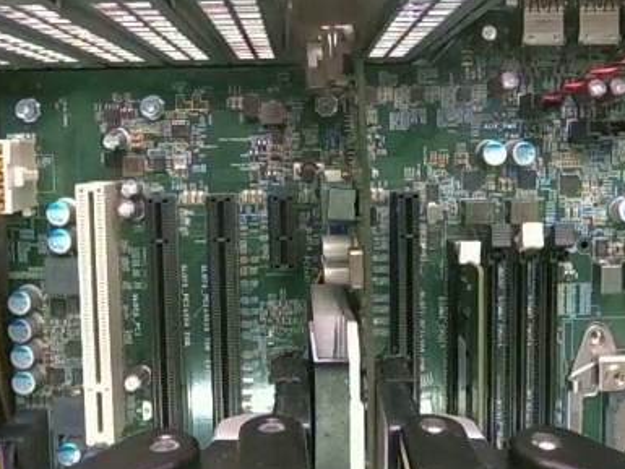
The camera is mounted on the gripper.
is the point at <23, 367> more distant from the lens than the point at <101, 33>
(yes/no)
yes
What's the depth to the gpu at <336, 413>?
14.8 cm
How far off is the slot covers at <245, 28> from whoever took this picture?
14.7 cm
